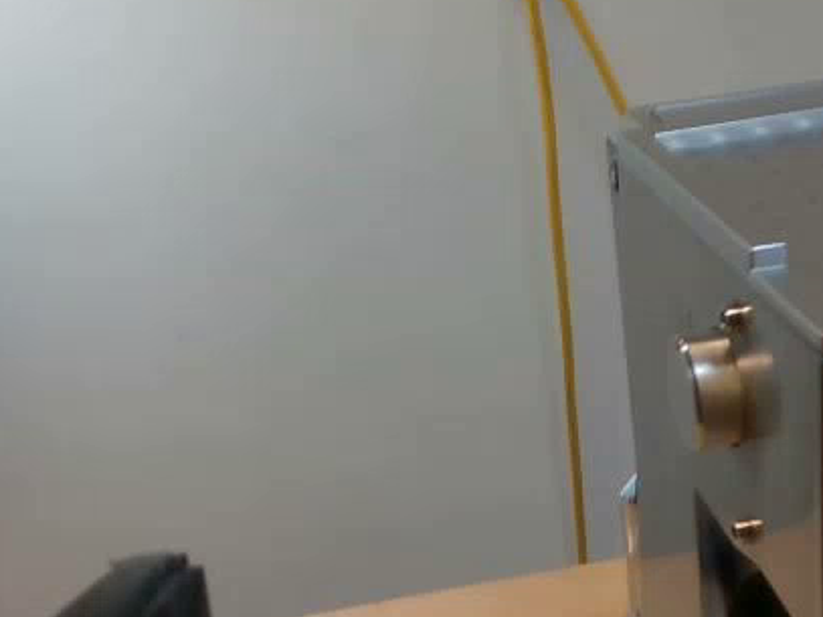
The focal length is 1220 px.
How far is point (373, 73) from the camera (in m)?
1.153
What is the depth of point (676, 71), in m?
1.189
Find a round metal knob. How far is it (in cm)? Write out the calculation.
Position in the image: (706, 387)
Edge pixels: (701, 338), (713, 446)
Size in the image = sqrt((713 - 701)^2 + (446 - 338)^2) = 109 px
True size ≈ 3.4 cm
Distance from the camera = focal length * true size / size in the image = 1220 * 3.4 / 109 = 38.1 cm
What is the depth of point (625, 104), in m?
1.176
